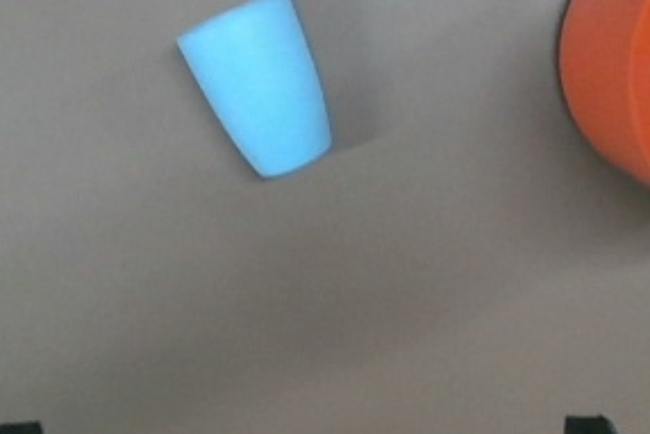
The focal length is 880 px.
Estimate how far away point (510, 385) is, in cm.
63.1
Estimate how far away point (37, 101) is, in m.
0.606
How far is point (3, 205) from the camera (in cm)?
61.6
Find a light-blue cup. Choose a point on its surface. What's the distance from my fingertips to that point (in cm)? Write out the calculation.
Where the fingertips would meet: at (306, 432), depth ≈ 16.4 cm
Light-blue cup: at (251, 62), depth ≈ 54.1 cm
Ahead = object depth - fingertip depth = 54.1 - 16.4 = 37.7 cm
Right of the fingertips ≈ -5.9 cm
Down from the fingertips ≈ -9.1 cm
Straight-line distance = √(ahead² + right² + down²) = √(37.7² + (-5.9)² + (-9.1)²) = 39.2 cm
